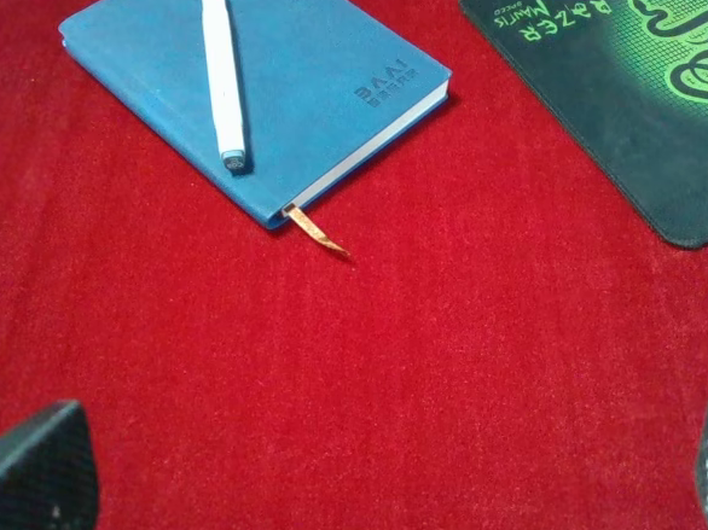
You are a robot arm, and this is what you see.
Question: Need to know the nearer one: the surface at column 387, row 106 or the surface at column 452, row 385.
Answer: the surface at column 452, row 385

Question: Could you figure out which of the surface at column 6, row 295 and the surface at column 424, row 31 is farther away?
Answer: the surface at column 424, row 31

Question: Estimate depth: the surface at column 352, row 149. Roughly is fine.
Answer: 42 cm

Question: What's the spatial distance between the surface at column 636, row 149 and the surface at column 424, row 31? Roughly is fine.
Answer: 16 cm

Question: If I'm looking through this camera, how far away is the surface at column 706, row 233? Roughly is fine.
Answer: 41 cm

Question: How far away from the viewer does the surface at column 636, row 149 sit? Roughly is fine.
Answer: 44 cm

